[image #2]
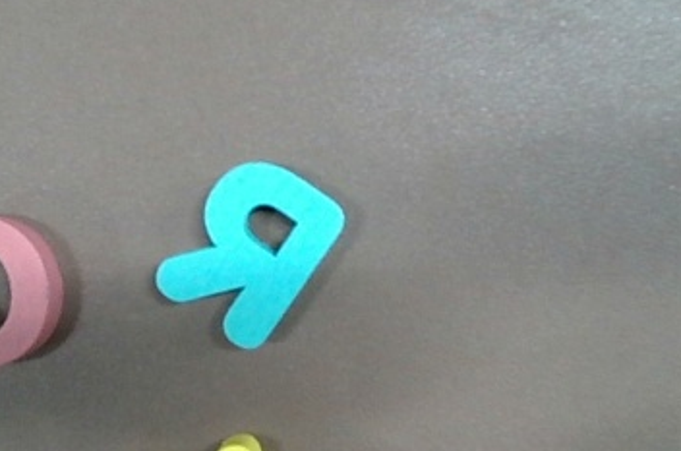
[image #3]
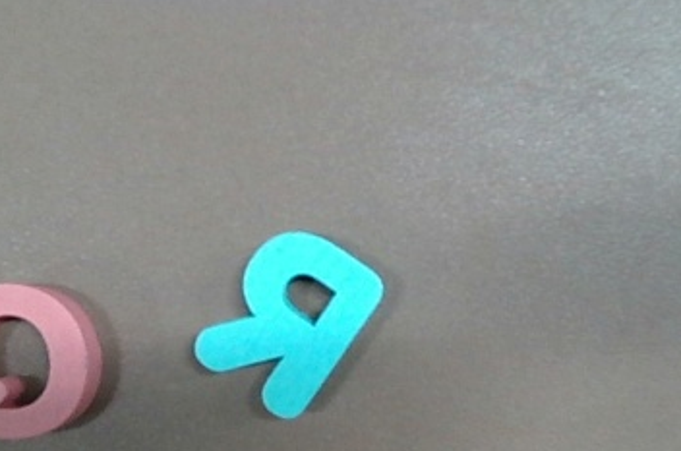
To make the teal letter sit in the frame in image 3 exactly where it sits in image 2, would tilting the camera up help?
No
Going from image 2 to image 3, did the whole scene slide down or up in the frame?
Down
